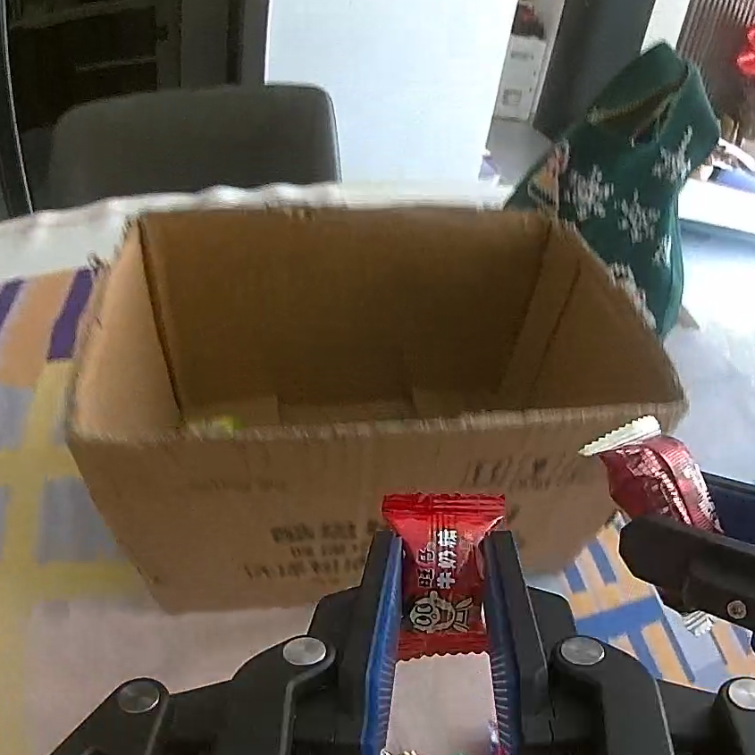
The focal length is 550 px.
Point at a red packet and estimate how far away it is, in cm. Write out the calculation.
Pixel: (440, 528)
Edges: (442, 494), (457, 653)
Apparent size = √((457 - 442)² + (653 - 494)²) = 160 px
True size ≈ 3.7 cm
Depth = focal length · true size / apparent size = 550 · 3.7 / 160 = 12.7 cm
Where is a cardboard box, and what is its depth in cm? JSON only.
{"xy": [375, 351], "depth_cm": 33.7}
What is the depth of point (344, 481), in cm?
18.4
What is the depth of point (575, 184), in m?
0.36
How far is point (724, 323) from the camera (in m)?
1.96
